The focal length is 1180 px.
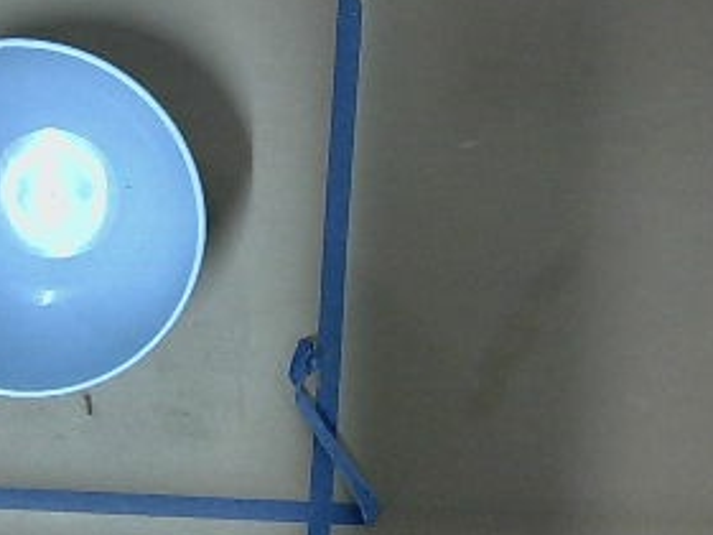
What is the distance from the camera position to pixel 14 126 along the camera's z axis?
18.36 inches

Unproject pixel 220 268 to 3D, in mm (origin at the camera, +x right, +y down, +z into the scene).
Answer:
(-58, 0, 497)

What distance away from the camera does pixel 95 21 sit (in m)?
0.467

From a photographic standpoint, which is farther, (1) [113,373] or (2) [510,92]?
(2) [510,92]

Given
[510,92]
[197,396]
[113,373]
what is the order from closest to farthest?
[113,373] → [510,92] → [197,396]

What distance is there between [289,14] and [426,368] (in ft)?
0.527

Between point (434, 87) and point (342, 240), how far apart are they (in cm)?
7.4

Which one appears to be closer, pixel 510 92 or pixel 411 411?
pixel 510 92

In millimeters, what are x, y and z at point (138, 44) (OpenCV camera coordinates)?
(-89, -91, 470)

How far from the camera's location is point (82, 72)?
44.7 cm

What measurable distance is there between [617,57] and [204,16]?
16.8 cm

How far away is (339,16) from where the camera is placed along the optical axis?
468 mm

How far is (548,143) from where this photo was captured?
0.485m

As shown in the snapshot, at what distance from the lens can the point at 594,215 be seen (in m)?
0.493

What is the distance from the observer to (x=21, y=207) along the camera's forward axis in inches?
18.92

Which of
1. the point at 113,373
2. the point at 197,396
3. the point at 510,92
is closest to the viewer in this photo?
the point at 113,373

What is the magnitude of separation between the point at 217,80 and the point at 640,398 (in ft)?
0.737

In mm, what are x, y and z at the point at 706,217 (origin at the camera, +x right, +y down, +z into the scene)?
(145, -21, 495)

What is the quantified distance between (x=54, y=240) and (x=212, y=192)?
0.224 feet

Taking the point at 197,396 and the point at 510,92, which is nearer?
the point at 510,92

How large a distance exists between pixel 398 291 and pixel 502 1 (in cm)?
12.8

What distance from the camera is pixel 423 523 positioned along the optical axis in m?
0.528

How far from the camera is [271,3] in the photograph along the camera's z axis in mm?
466
